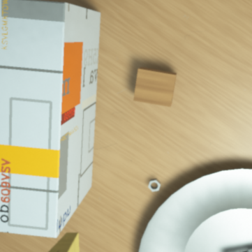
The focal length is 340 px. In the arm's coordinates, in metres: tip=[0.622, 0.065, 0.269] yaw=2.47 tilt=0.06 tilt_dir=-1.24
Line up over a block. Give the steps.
Block: at (154, 87)
Going straight down, the gripper lands at: (184, 116)
Error right in the picture ≈ -0.025 m
Error up in the picture ≈ 0.028 m
Picture right, in the arm's axes = (cos(yaw), sin(yaw)) = (cos(2.47), sin(2.47)) = (-0.783, 0.622)
Picture up, in the arm's axes = (-sin(yaw), cos(yaw)) = (-0.622, -0.783)
Move = error right × picture right + error up × picture up = -0.025 × (-0.783, 0.622) + 0.028 × (-0.622, -0.783) = (0.002, -0.037) m
New position = tip + move = (0.622, 0.065) + (0.002, -0.037) = (0.624, 0.028) m
Distance to move = √(0.002² + (-0.037)²) = 0.037 m
Already lined up (within 0.02 m)? 0.037 ≥ 0.02, so no
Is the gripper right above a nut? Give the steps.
Nut: at (153, 187)
Going straight down, the gripper lands at: (184, 116)
Error right in the picture ≈ -0.027 m
Error up in the picture ≈ -0.065 m
Picture right, in the arm's axes = (cos(yaw), sin(yaw)) = (cos(2.47), sin(2.47)) = (-0.783, 0.622)
Picture up, in the arm's axes = (-sin(yaw), cos(yaw)) = (-0.622, -0.783)
Move = error right × picture right + error up × picture up = -0.027 × (-0.783, 0.622) + (-0.065) × (-0.622, -0.783) = (0.062, 0.034) m
New position = tip + move = (0.622, 0.065) + (0.062, 0.034) = (0.684, 0.099) m
Distance to move = √(0.062² + 0.034²) = 0.071 m
Lined up (within 0.02 m)? 0.071 ≥ 0.02, so no
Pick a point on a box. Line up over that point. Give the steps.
Box: at (22, 112)
Going straight down, the gripper lands at: (184, 116)
Error right in the picture ≈ -0.102 m
Error up in the picture ≈ 0.019 m
Picture right, in the arm's axes = (cos(yaw), sin(yaw)) = (cos(2.47), sin(2.47)) = (-0.783, 0.622)
Picture up, in the arm's axes = (-sin(yaw), cos(yaw)) = (-0.622, -0.783)
Move = error right × picture right + error up × picture up = -0.102 × (-0.783, 0.622) + 0.019 × (-0.622, -0.783) = (0.068, -0.078) m
New position = tip + move = (0.622, 0.065) + (0.068, -0.078) = (0.690, -0.013) m
Distance to move = √(0.068² + (-0.078)²) = 0.103 m
Already lined up (within 0.02 m)? 0.103 ≥ 0.02, so no
